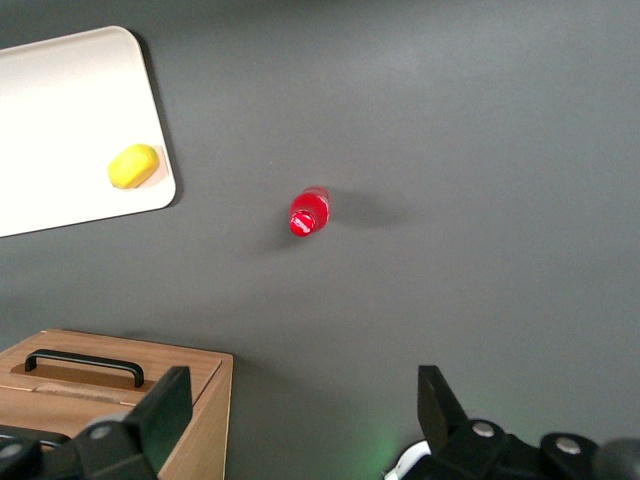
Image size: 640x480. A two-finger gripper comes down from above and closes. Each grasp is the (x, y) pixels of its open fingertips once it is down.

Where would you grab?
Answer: [[120, 149], [152, 184]]

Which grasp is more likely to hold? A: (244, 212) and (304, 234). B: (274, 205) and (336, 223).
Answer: B

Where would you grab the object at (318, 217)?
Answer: [[277, 214], [332, 217]]

